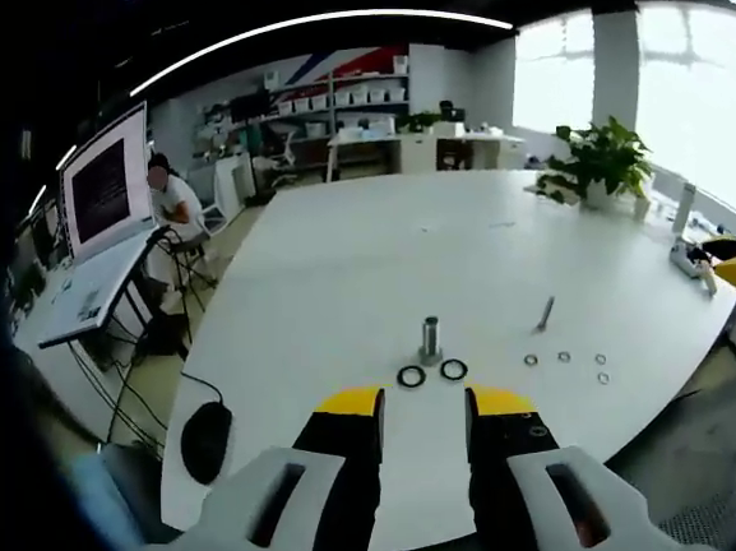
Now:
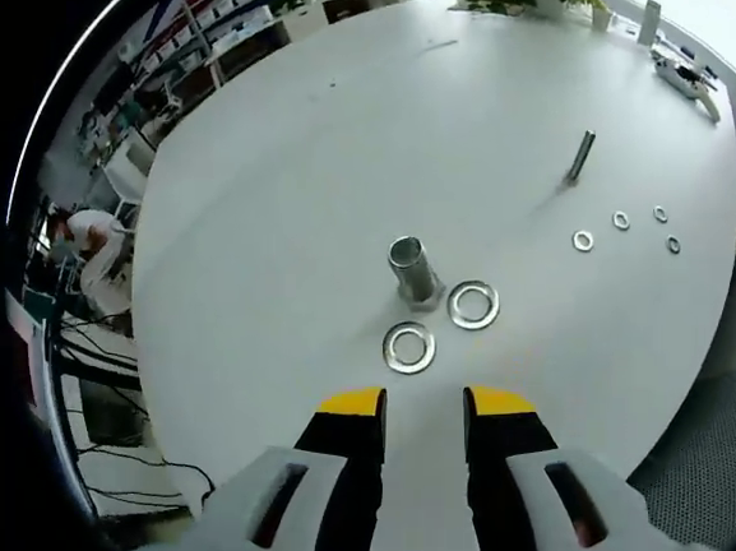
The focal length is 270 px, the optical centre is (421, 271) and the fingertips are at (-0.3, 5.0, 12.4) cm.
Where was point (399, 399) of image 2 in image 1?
[397, 407]
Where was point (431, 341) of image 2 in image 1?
[426, 378]
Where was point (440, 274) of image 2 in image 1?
[443, 352]
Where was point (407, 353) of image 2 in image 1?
[410, 381]
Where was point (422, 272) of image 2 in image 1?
[435, 335]
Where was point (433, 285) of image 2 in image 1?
[436, 348]
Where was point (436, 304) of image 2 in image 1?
[435, 363]
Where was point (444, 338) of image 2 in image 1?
[434, 379]
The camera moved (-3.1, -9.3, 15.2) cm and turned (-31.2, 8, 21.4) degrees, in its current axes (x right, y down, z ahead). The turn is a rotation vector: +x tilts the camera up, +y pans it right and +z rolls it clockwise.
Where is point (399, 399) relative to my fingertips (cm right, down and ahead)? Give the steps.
Same point in image 1: (397, 407)
Lens distortion: small
Without the rotation = (397, 407) rotated by (31.2, -8, -21.4) degrees = (384, 260)
Parallax in y = 260 - 399 = -139 px
Pixels from centre = 260 - 271 = -11 px
Depth = (focal length * move down - pixels from centre * move ahead) / parallax = (270 * (-9.3) - (-11) * 15.2) / (-139) = (-2511 - (-167.2)) / (-139) = -2343.8 / (-139) = 16.9 cm
Right of the camera: about -1.4 cm
Down from the camera: about 8.8 cm
Offset = (right, down, depth) - fingertips = (-1.4, 8.8, 16.9) - (-0.3, 5.0, 12.4) = (-1.1, 3.8, 4.5) cm
Is that point where the fingertips would close? no
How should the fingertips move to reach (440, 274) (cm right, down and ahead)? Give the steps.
Same point in image 1: (443, 352)
Lens distortion: small
Without the rotation = (443, 352) rotated by (31.2, -8, -21.4) degrees = (405, 198)
Parallax in y = 198 - 274 = -76 px
Pixels from centre = 198 - 271 = -73 px
Depth = (focal length * move down - pixels from centre * move ahead) / parallax = (270 * (-9.3) - (-73) * 15.2) / (-76) = (-2511 - (-1109.6)) / (-76) = -1401.4 / (-76) = 18.4 cm
Right of the camera = (x - centre x) * depth / focal length = (440 - 421) * 18.4 / 270 = 1.3 cm
Down from the camera = (y - centre y) * depth / focal length = (274 - 271) * 18.4 / 270 = 0.2 cm
Offset = (right, down, depth) - fingertips = (1.3, 0.2, 18.4) - (-0.3, 5.0, 12.4) = (1.6, -4.8, 6.0) cm
Is that point where the fingertips would close? no
